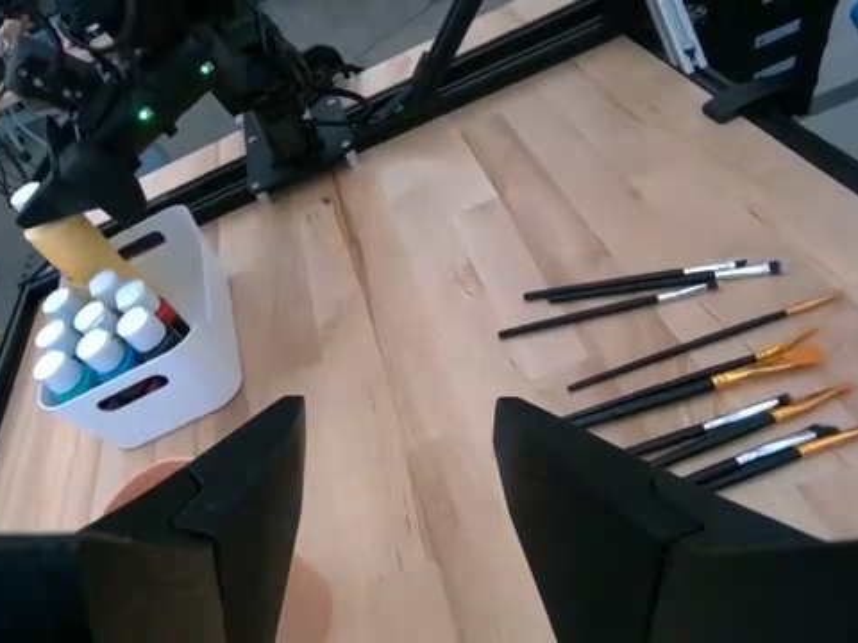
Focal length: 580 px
[request] If the arm slides the thin paintbrush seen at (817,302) to the right in the image, does that move it toward or away from the handle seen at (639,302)?
[reply] away from
[request] Switching this landscape shot to portrait by rotating it 90 degrees to the right, is the thin paintbrush below or above the handle?
[reply] below
